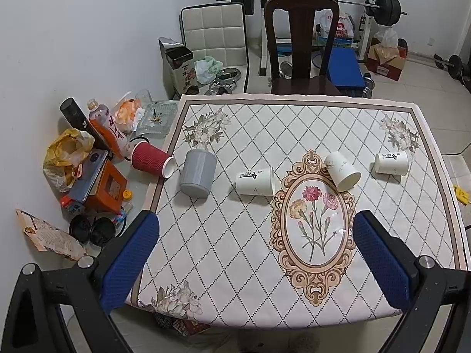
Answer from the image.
The real-world length of the grey cup at column 195, row 181 comes to approximately 12.1 centimetres.
Looking through the camera, the white paper cup at column 345, row 176 is about 53.3 centimetres away.
The estimated distance from the red paper cup at column 148, row 158 to the white paper cup at column 345, row 176 is 50.7 centimetres.
From where the picture was taken, the grey cup at column 195, row 181 is about 54.1 centimetres away.
